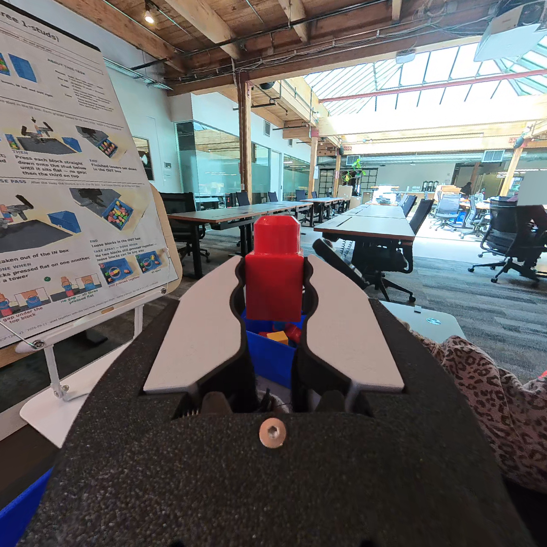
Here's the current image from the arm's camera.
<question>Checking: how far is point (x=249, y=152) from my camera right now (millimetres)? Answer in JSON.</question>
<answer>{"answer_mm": 4626}</answer>
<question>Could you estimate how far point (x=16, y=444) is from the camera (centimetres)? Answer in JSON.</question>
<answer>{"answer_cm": 33.0}</answer>
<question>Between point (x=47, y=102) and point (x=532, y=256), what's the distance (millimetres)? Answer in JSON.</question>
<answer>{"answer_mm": 4272}</answer>
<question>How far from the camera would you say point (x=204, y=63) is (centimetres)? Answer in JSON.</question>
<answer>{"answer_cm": 439.3}</answer>
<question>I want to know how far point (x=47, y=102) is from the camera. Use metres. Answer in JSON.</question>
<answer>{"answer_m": 0.336}</answer>
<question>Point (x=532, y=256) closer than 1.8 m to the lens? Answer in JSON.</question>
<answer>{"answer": false}</answer>
